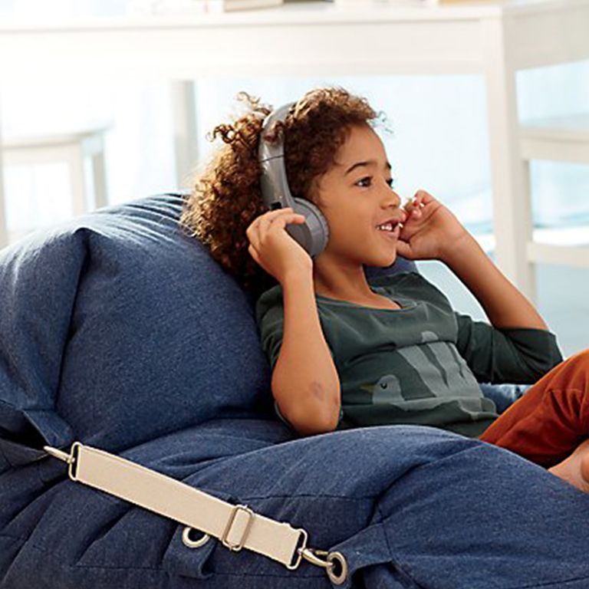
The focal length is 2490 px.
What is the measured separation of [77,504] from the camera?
8.22ft

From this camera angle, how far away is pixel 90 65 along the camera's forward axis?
4634 millimetres

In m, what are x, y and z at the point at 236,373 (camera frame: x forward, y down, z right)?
(2.74, 0.09, -0.06)

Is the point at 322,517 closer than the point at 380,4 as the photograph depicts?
Yes

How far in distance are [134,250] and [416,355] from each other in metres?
0.35

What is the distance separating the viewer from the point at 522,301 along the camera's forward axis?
3078mm

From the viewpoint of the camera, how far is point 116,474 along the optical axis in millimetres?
2484

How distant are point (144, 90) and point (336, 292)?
15.1 ft

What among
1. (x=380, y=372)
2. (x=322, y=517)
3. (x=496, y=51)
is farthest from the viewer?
(x=496, y=51)

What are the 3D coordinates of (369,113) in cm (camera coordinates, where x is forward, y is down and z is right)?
(292, -21, 9)

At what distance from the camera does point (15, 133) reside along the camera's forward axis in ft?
23.9

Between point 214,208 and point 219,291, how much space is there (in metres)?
0.11

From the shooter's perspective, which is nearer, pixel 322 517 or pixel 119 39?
pixel 322 517

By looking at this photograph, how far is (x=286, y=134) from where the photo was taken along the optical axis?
2.86m

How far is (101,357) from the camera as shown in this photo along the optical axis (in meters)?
2.61

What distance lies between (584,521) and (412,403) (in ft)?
1.83

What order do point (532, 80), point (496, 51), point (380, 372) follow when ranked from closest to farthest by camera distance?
point (380, 372), point (496, 51), point (532, 80)

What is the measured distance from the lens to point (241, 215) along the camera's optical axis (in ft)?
9.33

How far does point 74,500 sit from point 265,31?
206 centimetres

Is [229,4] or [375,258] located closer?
[375,258]

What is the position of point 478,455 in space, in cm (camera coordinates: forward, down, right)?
(228, 15, 17)

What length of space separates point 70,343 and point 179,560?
37 cm

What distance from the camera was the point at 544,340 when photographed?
306 cm
